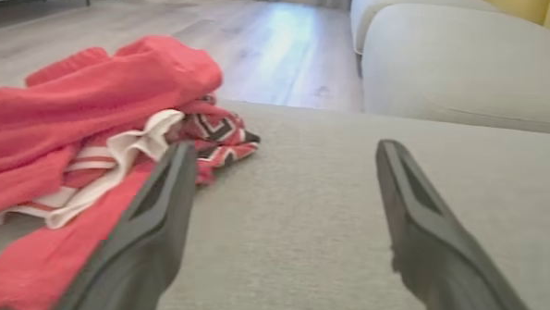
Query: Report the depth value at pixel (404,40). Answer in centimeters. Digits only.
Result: 105
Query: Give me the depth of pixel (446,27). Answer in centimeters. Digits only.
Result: 111
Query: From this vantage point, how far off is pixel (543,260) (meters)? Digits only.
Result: 0.28
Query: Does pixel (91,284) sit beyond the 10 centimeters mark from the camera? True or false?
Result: False
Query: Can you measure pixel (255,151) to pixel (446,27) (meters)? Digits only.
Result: 0.91
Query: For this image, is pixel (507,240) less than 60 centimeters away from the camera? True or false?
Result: True
